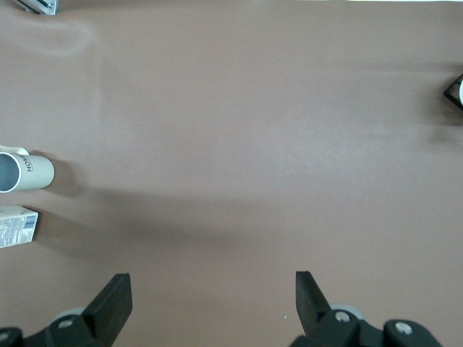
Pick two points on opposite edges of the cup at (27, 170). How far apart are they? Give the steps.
Actual size ≈ 7.9 cm
Endpoints: (27, 152), (27, 189)
Size in the image = 189 − 152 = 37 px
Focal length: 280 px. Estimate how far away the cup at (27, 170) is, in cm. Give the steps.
Depth = focal length × actual size / size in the image = 280 × 7.9 / 37 = 59.8 cm
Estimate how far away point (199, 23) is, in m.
0.599
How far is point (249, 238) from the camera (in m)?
0.592
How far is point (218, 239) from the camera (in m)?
0.602
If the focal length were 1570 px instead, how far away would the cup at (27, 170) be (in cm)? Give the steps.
Depth = focal length × actual size / size in the image = 1570 × 7.9 / 37 = 335.2 cm
